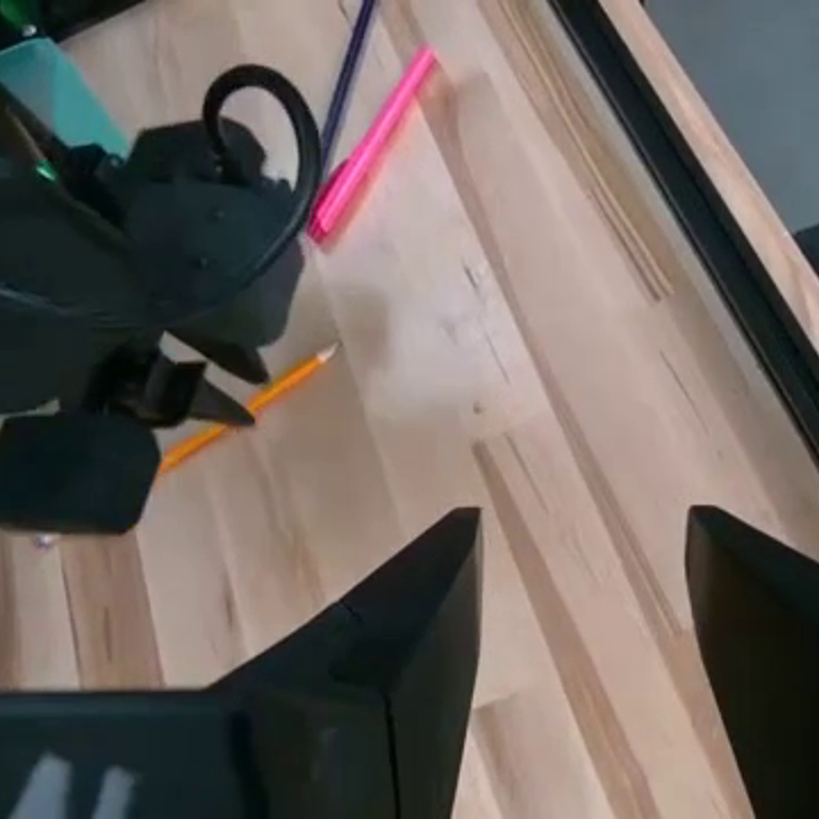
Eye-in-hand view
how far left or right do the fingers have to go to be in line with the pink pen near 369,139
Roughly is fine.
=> left 10 cm
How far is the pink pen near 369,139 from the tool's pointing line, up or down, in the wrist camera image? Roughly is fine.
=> up 5 cm
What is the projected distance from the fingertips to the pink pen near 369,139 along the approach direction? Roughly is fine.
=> about 36 cm
